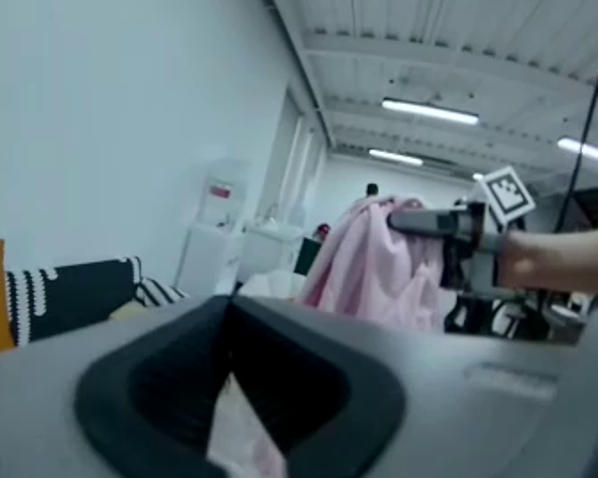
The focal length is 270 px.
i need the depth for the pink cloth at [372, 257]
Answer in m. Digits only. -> 0.34
